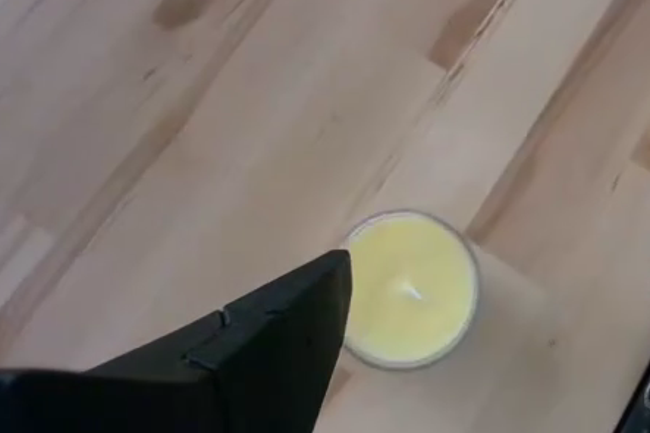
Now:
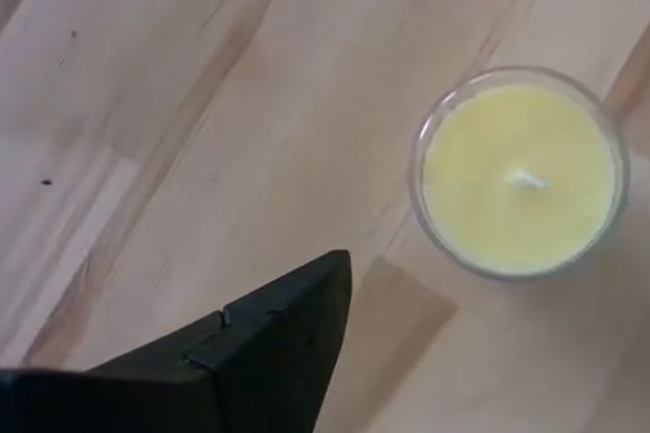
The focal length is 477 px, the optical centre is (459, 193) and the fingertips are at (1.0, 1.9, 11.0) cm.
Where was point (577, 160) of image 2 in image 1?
[447, 280]
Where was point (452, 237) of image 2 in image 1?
[353, 332]
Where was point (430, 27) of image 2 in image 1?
[344, 140]
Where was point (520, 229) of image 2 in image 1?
[403, 328]
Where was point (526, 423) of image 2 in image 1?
out of view
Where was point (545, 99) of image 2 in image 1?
[427, 232]
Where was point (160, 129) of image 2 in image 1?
[81, 205]
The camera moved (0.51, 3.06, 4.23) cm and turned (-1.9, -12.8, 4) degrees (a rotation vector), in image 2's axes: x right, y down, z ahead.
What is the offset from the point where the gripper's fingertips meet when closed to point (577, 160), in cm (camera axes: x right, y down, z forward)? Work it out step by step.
In image 1: (447, 280)
Lens distortion: small
Without the rotation = (447, 280) rotated by (1.9, 12.8, -4) degrees = (560, 262)
Shift in y = 262 − 160 = 102 px
Pixels from centre = 262 − 193 = 69 px
Depth = (focal length × move down − pixels from centre × move ahead) / shift = (477 × 3.06 − 69 × 4.23) / 102 = (1459.62 − 291.87) / 102 = 1167.75 / 102 = 11.4 cm
Right of the camera = (x − centre x) × depth / focal length = (577 − 459) × 11.4 / 477 = 2.8 cm
Down from the camera = (y − centre y) × depth / focal length = (160 − 193) × 11.4 / 477 = -0.8 cm
Offset = (right, down, depth) − fingertips = (2.8, -0.8, 11.4) − (1.0, 1.9, 11.0) = (1.8, -2.7, 0.4) cm
Would the fingertips close on that exact spot? no
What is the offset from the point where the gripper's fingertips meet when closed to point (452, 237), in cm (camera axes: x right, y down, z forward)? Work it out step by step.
In image 1: (353, 332)
Lens distortion: small
Without the rotation = (353, 332) rotated by (1.9, 12.8, -4) degrees = (471, 315)
Shift in y = 315 − 237 = 78 px
Pixels from centre = 315 − 193 = 122 px
Depth = (focal length × move down − pixels from centre × move ahead) / shift = (477 × 3.06 − 122 × 4.23) / 78 = (1459.62 − 516.06) / 78 = 943.56 / 78 = 12.1 cm
Right of the camera = (x − centre x) × depth / focal length = (452 − 459) × 12.1 / 477 = -0.2 cm
Down from the camera = (y − centre y) × depth / focal length = (237 − 193) × 12.1 / 477 = 1.1 cm
Offset = (right, down, depth) − fingertips = (-0.2, 1.1, 12.1) − (1.0, 1.9, 11.0) = (-1.2, -0.8, 1.1) cm
Would the fingertips close on that exact spot? maybe
